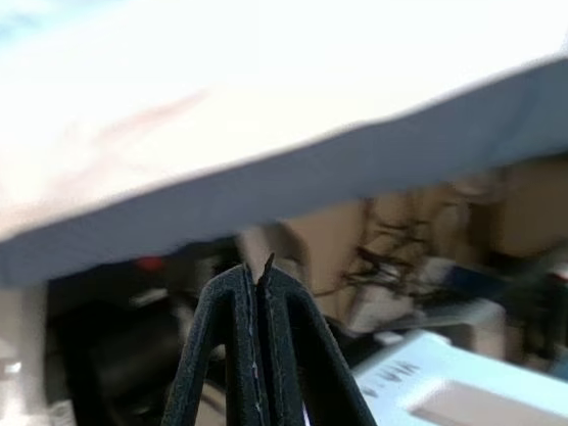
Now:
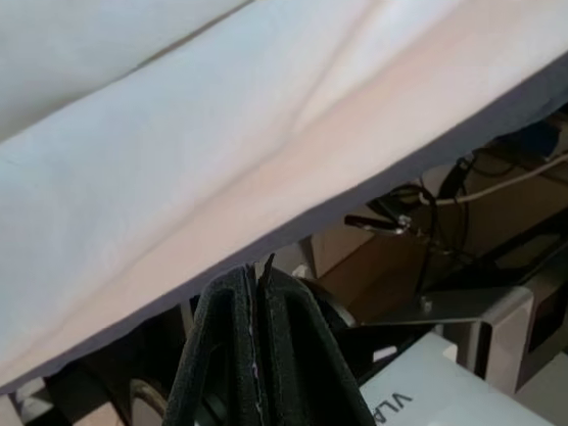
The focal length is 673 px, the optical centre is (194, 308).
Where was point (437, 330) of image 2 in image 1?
[429, 329]
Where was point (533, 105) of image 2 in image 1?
[484, 139]
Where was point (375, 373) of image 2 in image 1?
[386, 354]
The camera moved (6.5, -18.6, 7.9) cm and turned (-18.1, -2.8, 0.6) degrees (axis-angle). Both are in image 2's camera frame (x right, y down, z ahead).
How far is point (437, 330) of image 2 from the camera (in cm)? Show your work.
Match in image 1: (429, 329)
Lens distortion: small
With the camera's turn undone = (429, 329) rotated by (18.1, 2.8, -0.6) degrees = (477, 106)
Parallax in y = 106 - 330 = -224 px
Pixels from centre = 106 - 308 = -202 px
Depth = (focal length * move down - pixels from centre * move ahead) / parallax = (673 * (-18.6) - (-202) * 7.9) / (-224) = (-12517.8 - (-1595.8)) / (-224) = -10922 / (-224) = 48.8 cm
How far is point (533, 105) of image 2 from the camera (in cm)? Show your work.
Match in image 1: (484, 139)
Lens distortion: small
With the camera's turn undone = (484, 139) rotated by (18.1, 2.8, -0.6) degrees = (568, -128)
Parallax in y = -128 - 105 = -233 px
Pixels from centre = -128 - 308 = -436 px
Depth = (focal length * move down - pixels from centre * move ahead) / parallax = (673 * (-18.6) - (-436) * 7.9) / (-233) = (-12517.8 - (-3444.4)) / (-233) = -9073.4 / (-233) = 38.9 cm
